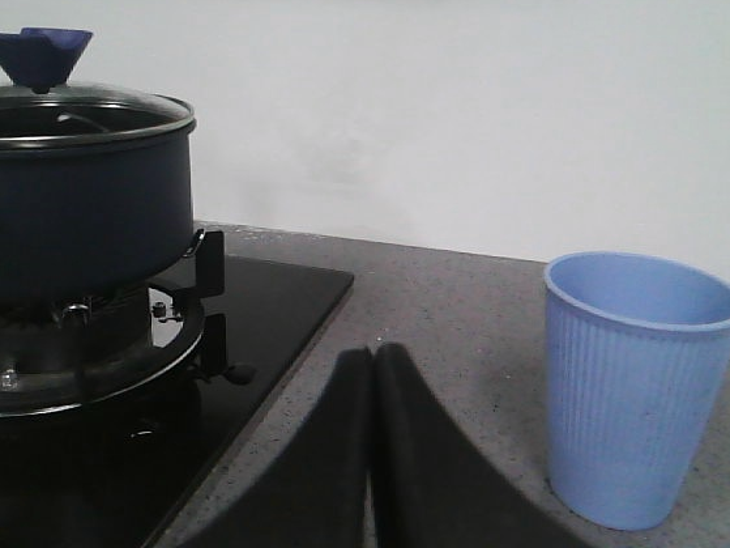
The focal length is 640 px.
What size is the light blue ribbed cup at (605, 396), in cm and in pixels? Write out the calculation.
Real size ~ 11.9 cm
Edges: (565, 503), (659, 259)
Size in the image = sqrt((659 - 565)**2 + (503 - 259)**2) = 261 px
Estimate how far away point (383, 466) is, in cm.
9.0
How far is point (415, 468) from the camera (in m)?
0.074
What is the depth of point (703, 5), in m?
0.510
